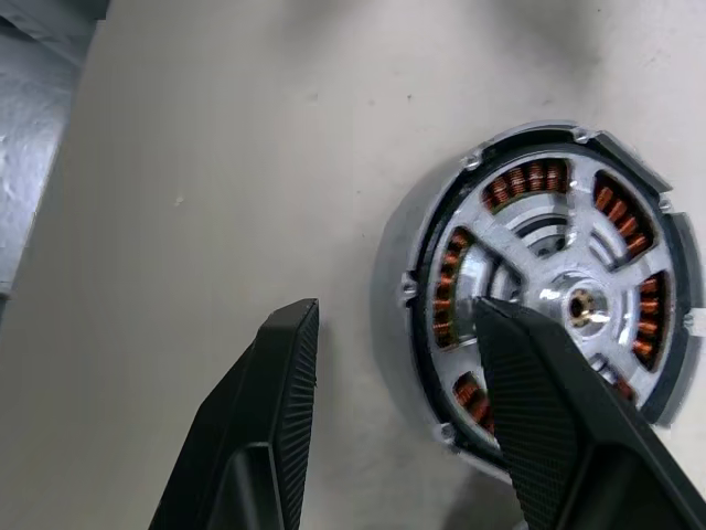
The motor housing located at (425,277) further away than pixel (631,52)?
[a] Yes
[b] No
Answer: [b]
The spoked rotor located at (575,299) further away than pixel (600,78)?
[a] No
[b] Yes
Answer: [a]
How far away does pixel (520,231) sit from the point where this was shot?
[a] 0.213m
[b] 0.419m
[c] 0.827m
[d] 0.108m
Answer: [d]
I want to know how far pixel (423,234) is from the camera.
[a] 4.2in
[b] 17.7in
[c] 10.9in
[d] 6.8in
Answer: [a]
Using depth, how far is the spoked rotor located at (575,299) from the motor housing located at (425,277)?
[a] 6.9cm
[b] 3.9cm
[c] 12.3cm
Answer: [b]
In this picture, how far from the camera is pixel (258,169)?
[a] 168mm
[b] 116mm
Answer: [b]
